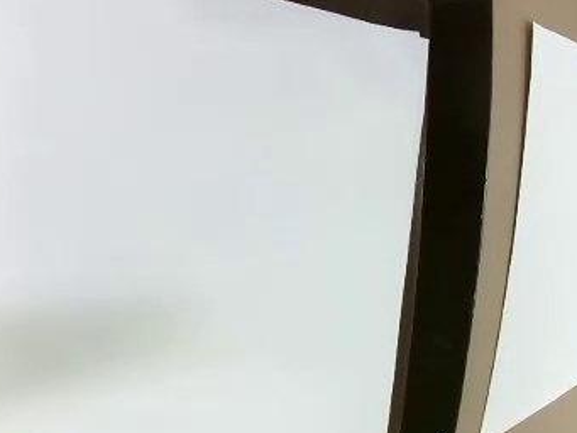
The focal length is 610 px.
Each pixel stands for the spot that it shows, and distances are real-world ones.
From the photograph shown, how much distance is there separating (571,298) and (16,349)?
43.8 centimetres

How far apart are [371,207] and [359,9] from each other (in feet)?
0.29

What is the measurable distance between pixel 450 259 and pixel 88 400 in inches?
7.59

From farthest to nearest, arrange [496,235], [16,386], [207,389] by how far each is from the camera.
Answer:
1. [496,235]
2. [207,389]
3. [16,386]

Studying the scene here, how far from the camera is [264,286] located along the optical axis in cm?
24.5

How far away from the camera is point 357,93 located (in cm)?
26.4

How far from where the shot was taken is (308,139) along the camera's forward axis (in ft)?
0.82

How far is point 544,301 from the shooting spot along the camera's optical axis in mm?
434

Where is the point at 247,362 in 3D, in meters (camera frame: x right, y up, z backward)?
(-0.016, -0.060, -0.246)

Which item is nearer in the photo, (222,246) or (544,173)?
(222,246)

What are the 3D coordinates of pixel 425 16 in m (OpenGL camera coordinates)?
(0.068, 0.100, -0.287)

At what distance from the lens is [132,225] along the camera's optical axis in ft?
0.66

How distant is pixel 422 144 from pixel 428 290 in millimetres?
76

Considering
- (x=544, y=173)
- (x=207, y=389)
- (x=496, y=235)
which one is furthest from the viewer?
(x=544, y=173)

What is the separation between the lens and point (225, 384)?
239 mm

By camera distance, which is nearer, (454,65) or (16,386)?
(16,386)

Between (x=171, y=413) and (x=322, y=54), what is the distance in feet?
0.51

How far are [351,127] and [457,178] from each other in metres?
0.07

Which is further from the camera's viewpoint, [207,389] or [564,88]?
[564,88]

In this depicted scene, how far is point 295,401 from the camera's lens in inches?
10.53

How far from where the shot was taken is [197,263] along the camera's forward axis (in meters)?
0.22

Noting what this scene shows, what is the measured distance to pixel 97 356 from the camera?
0.654 feet

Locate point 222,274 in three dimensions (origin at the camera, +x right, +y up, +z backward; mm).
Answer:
(-25, -22, -230)
